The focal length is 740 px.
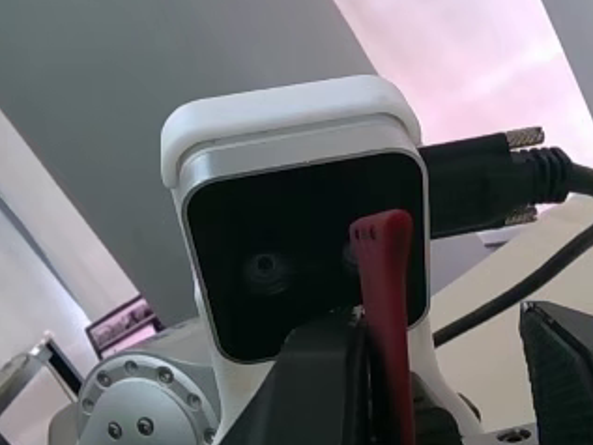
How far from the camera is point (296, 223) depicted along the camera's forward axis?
5.25 inches

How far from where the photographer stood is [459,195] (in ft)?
0.48

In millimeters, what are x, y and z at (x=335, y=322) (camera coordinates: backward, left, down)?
(-84, -4, 11)

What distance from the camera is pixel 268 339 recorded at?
0.14 metres

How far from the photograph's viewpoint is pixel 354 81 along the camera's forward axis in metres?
0.14

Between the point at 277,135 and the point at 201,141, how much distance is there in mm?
13

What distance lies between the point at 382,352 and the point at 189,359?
0.14m

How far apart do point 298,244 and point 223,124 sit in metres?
0.03

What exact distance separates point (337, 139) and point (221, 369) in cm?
5.1

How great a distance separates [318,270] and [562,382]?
0.209ft

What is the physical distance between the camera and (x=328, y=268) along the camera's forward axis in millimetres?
137

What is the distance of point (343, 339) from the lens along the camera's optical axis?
0.08 m

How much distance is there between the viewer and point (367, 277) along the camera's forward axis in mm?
91

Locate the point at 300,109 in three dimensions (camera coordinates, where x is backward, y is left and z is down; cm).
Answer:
(-13.4, -0.1, -2.0)

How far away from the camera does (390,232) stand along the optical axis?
0.09 metres

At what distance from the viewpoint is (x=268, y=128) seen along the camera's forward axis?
0.13 metres

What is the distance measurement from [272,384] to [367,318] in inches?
0.68

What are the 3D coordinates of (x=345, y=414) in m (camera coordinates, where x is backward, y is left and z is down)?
(-0.068, -0.004, 0.018)
